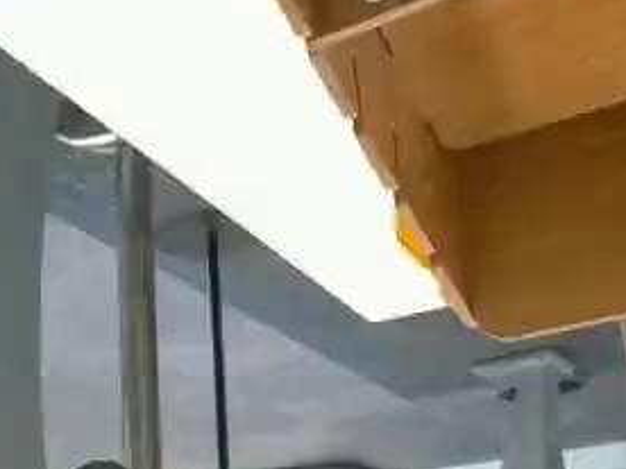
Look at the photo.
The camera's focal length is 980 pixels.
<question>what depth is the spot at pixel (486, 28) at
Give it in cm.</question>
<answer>26.4 centimetres</answer>
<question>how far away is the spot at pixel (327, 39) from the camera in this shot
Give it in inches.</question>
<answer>8.6 inches</answer>
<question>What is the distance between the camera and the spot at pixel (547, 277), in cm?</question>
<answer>27.6 centimetres</answer>
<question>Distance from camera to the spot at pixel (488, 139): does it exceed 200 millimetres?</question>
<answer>yes</answer>
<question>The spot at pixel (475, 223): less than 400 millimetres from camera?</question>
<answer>yes</answer>
